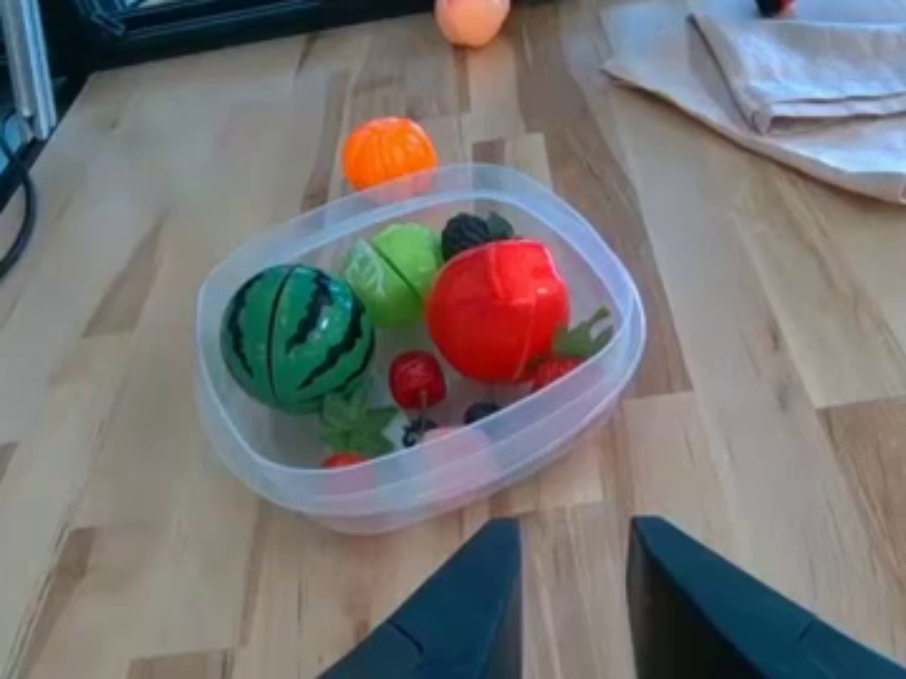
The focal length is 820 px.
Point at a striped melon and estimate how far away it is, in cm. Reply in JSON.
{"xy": [299, 329], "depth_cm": 30.3}
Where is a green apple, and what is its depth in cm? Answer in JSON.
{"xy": [394, 266], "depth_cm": 32.8}
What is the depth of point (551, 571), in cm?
28.4
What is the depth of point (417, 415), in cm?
32.8
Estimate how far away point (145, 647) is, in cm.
28.5
